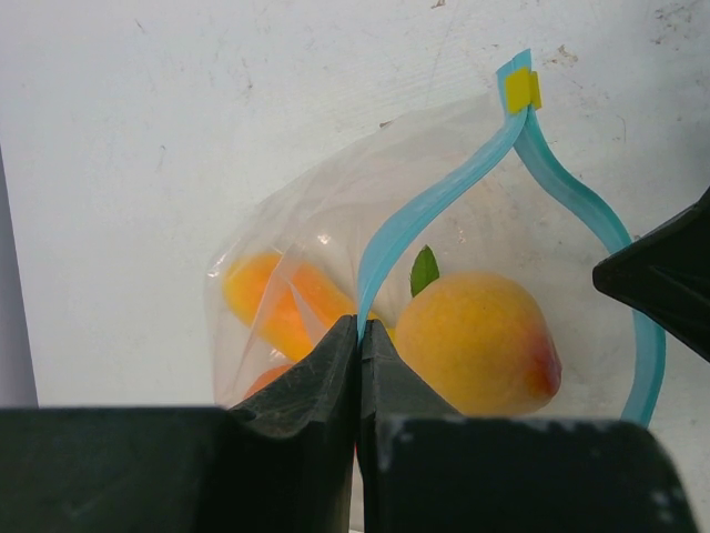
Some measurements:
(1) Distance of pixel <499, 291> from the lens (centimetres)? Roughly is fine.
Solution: 21 centimetres.
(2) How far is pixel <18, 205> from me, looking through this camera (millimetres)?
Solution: 487 millimetres.
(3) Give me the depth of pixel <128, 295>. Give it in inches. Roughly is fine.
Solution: 17 inches.
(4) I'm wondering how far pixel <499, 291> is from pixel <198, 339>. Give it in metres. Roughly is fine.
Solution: 0.28 metres.
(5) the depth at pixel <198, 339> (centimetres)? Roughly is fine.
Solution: 40 centimetres.
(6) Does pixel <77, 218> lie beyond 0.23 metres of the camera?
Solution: Yes.
